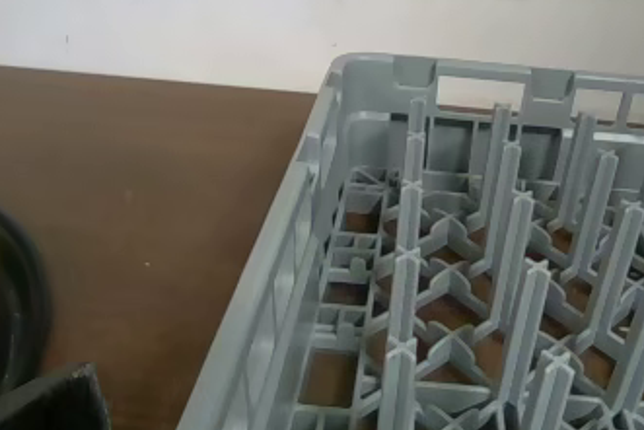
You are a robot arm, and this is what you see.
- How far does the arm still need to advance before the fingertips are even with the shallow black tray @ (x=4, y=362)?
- Approx. 0.161 meters
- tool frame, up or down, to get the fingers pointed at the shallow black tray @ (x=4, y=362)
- Down
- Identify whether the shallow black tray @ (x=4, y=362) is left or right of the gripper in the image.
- Left
